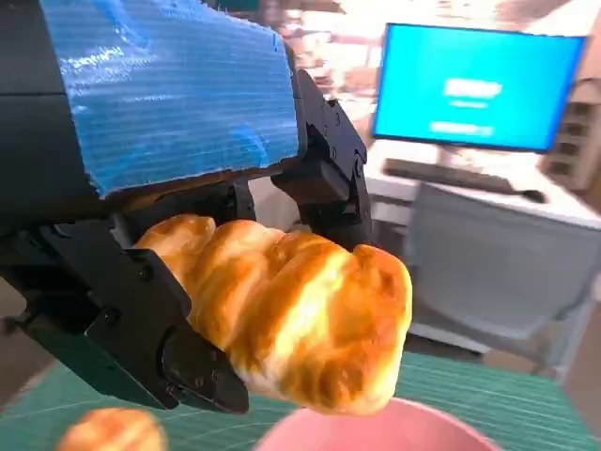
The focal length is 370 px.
<question>How far does the camera sit from the monitor at (478, 85), in millimeters?</question>
<answer>1063 millimetres</answer>
<question>Pixel (19, 434) — depth, in millimeters?</question>
<answer>320 millimetres</answer>
<question>Which one is more distant from the lens: pixel (494, 164) or pixel (412, 196)?</question>
<answer>Pixel (494, 164)</answer>
<question>I want the one farther from the camera, pixel (436, 397) or pixel (427, 59).</question>
<answer>Pixel (427, 59)</answer>
<question>From the viewpoint of this shot, is pixel (424, 338) under 700 millimetres away? (Y/N)</question>
<answer>N</answer>
<question>i need the depth for pixel (563, 343)
Give it in millimeters.</question>
<answer>931 millimetres</answer>
<question>How far off is pixel (19, 434) from the monitor at (478, 85), in millimeters?</question>
<answer>1221 millimetres</answer>
<question>How far is pixel (436, 397) located from pixel (424, 338), in millimeters?</question>
<answer>1276 millimetres</answer>
